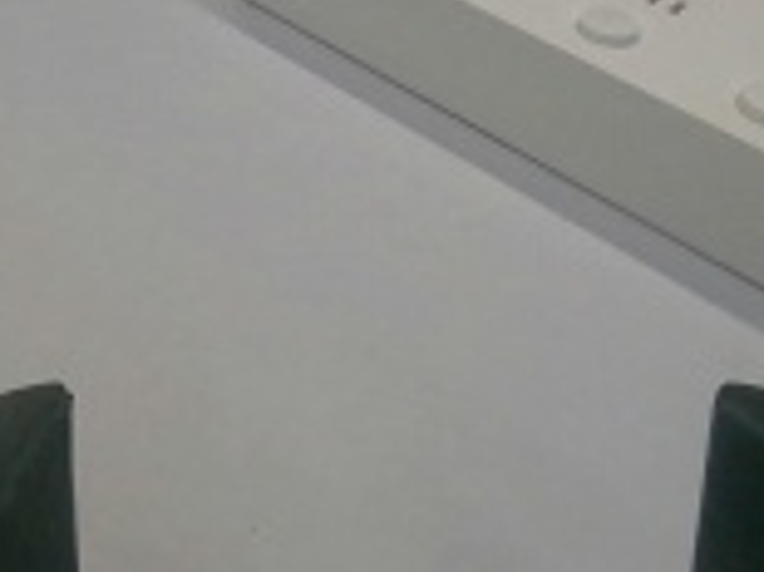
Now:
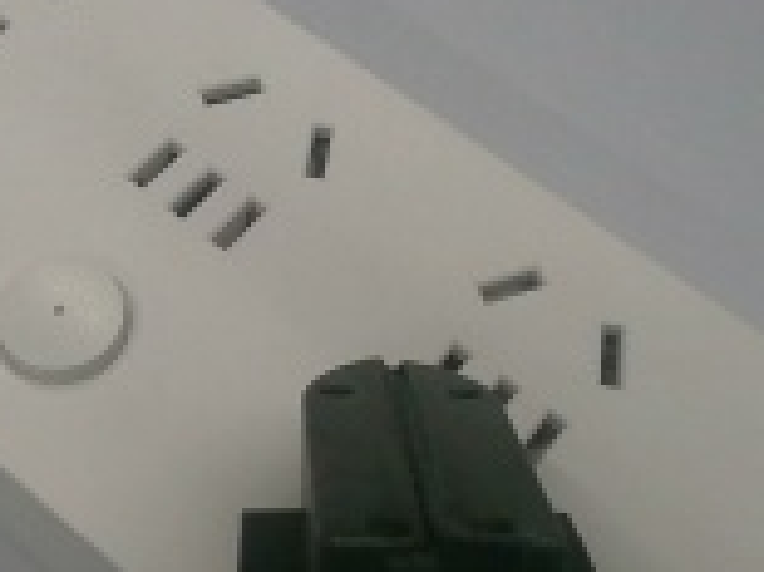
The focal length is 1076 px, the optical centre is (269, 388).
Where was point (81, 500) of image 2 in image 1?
[483, 3]
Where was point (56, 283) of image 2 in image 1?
out of view
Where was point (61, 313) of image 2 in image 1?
out of view
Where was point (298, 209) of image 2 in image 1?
out of view
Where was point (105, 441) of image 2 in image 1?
out of view
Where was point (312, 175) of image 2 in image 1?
out of view
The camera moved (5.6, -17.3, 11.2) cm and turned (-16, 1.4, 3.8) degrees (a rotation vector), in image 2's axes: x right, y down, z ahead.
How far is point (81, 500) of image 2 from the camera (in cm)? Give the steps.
Match in image 1: (483, 3)
Lens distortion: small
Corrected for the turn = (483, 3) rotated by (16, -1.4, -3.8) degrees = (447, -397)
Parallax in y = -397 - 500 = -897 px
Pixels from centre = -397 - 388 = -785 px
Depth = (focal length * move down - pixels from centre * move ahead) / parallax = (1076 * (-17.3) - (-785) * 11.2) / (-897) = (-18614.8 - (-8792)) / (-897) = -9822.8 / (-897) = 11.0 cm
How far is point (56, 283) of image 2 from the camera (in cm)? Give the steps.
Match in image 1: out of view, so can't triangulate
Estimated depth ≈ 11.7 cm
